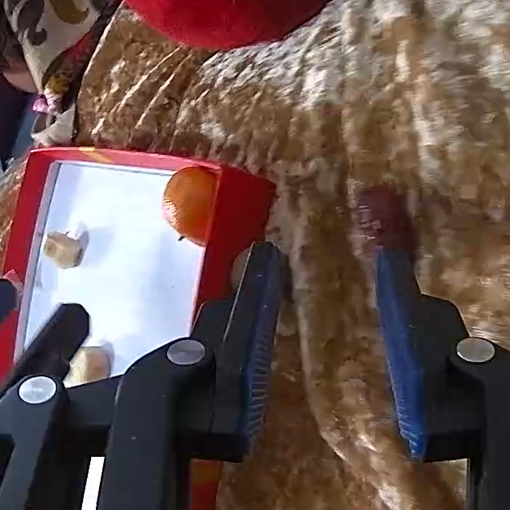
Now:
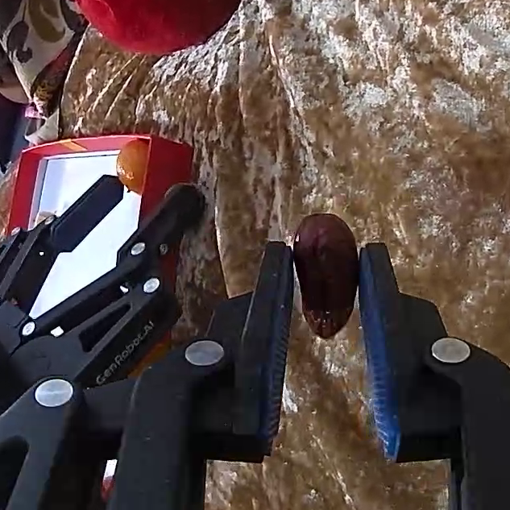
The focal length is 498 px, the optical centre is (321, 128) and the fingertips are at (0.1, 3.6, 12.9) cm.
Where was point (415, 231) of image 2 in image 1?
out of view
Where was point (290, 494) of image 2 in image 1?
out of view
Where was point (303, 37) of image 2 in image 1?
[450, 47]
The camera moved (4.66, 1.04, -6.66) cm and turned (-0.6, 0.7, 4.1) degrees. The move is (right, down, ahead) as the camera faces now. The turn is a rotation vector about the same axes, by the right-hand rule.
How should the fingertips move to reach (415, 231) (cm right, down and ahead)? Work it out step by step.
Match in image 1: out of view, so can't triangulate
Depth ≈ 17.5 cm
Right of the camera = (x − centre x) × depth ÷ focal length = (415 − 321) × 17.5 ÷ 498 = 3.3 cm
Down from the camera = (y − centre y) × depth ÷ focal length = (231 − 128) × 17.5 ÷ 498 = 3.6 cm
Offset = (right, down, depth) − fingertips = (3.3, 3.6, 17.5) − (0.1, 3.6, 12.9) = (3.2, 0.0, 4.6) cm
Between the fingers? no
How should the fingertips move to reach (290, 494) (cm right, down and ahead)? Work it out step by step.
Match in image 1: out of view, so can't triangulate
Depth ≈ 17.0 cm
Right of the camera ≈ -1.3 cm
Down from the camera ≈ 15.6 cm
Offset = (right, down, depth) − fingertips = (-1.3, 15.6, 17.0) − (0.1, 3.6, 12.9) = (-1.4, 12.0, 4.1) cm
Between the fingers? no
